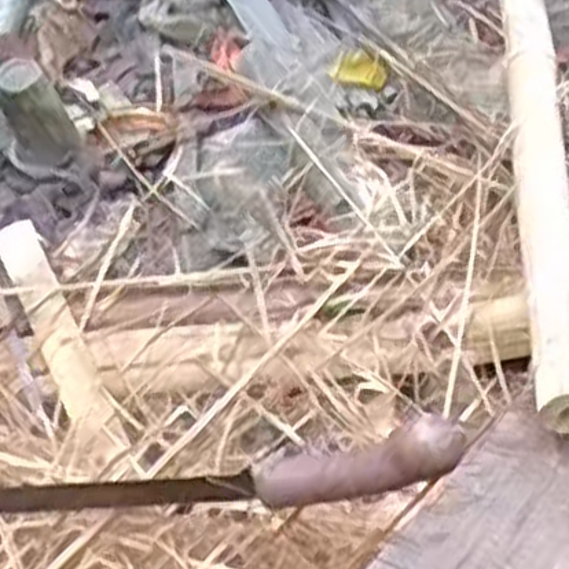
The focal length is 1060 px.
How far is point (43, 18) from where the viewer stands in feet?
3.458

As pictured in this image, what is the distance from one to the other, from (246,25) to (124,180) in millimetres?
197

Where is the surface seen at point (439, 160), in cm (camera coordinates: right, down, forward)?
(12.8, -10.4, 86.9)

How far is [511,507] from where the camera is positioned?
1.871 feet

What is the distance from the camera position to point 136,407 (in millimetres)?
776

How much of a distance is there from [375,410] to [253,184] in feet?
0.772

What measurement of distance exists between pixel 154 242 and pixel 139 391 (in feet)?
0.455

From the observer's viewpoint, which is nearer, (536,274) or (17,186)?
(536,274)

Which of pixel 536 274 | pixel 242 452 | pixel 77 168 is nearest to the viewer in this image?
pixel 536 274

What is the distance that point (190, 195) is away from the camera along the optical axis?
0.885 meters

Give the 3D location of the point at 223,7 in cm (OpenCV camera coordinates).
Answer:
(-5.9, -26.8, 101.8)

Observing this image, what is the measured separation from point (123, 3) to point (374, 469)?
2.055 ft

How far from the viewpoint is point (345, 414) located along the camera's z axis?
0.752 meters

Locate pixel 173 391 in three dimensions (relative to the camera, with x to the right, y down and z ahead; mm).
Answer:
(-78, 75, 780)

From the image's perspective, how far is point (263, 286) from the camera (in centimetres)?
80.4

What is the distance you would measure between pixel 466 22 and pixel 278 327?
1.250 feet

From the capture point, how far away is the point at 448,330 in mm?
755

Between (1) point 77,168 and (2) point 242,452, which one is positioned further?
(1) point 77,168

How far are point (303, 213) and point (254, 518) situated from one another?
26.2 cm

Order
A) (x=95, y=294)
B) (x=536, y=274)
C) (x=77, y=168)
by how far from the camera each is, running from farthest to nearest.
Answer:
(x=77, y=168) > (x=95, y=294) > (x=536, y=274)

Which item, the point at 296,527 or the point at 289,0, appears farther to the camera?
the point at 289,0

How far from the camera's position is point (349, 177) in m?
0.859

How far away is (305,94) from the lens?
2.999 ft
